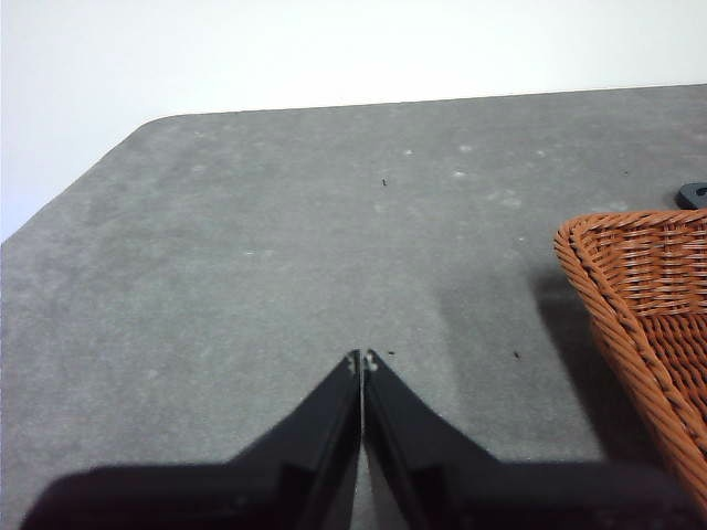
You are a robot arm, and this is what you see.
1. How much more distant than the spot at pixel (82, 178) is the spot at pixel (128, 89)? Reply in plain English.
Around 13.9 cm, I think.
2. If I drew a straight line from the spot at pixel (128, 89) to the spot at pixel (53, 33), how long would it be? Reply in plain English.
Around 11.2 cm.
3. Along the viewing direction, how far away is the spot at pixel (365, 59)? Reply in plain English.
The spot at pixel (365, 59) sits about 69.2 cm away.
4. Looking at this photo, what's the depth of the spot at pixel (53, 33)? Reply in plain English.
It's roughly 67.0 cm from the lens.
